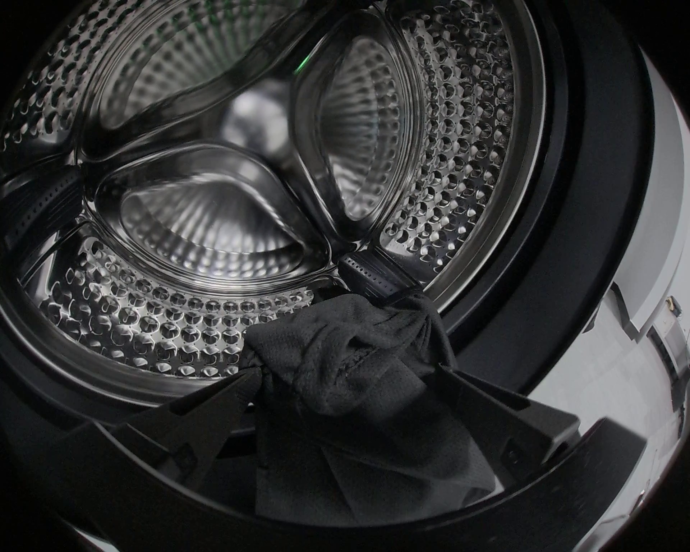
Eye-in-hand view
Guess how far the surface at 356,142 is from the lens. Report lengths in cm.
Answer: Approx. 24.2 cm.
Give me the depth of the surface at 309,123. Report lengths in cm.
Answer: Approx. 18.6 cm.
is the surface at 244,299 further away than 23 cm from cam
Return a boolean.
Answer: True
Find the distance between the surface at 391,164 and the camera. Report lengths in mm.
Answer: Approx. 279 mm.
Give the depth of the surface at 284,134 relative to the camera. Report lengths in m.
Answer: Approx. 0.183 m.
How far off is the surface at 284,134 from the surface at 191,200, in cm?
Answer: Approx. 14.5 cm.
